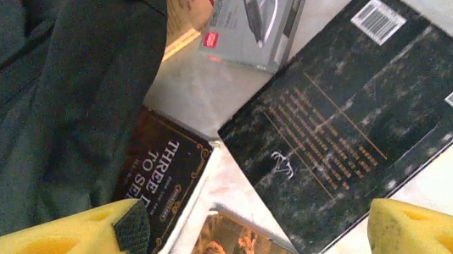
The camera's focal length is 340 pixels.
In image coordinates, the black book at (357, 120) lies on the following side of the gripper: right.
Compared with the black book at (357, 120), the dark brown book at (166, 174) sits to the left in the photo.
To get the orange book at (188, 1) to the position of the black book at (357, 120), move it in camera terms 16 cm to the right, 13 cm down and 11 cm back.
The orange book at (188, 1) is the target; the vertical direction the dark brown book at (166, 174) needs to travel in the image is up.
